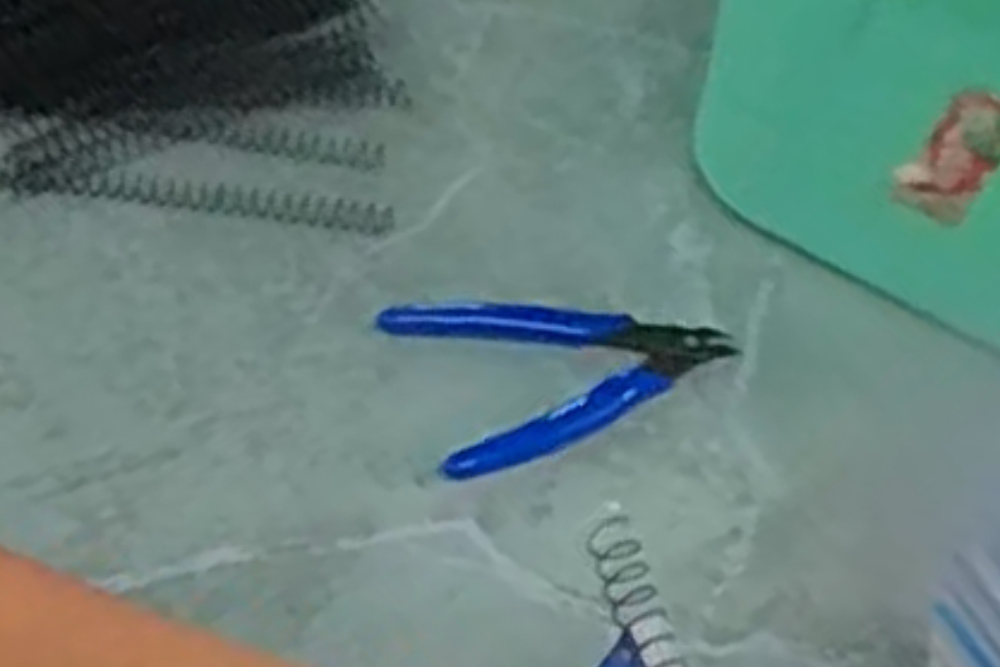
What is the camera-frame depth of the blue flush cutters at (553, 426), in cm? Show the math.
Edge pixels: (377, 330), (724, 333)
True size across the line of sight ≈ 12.6 cm
Size in pixels = √((724 - 377)² + (333 - 330)²) = 347 px
Focal length ≈ 1510 px
Depth = focal length × true size / size in pixels = 1510 × 12.6 / 347 = 54.8 cm
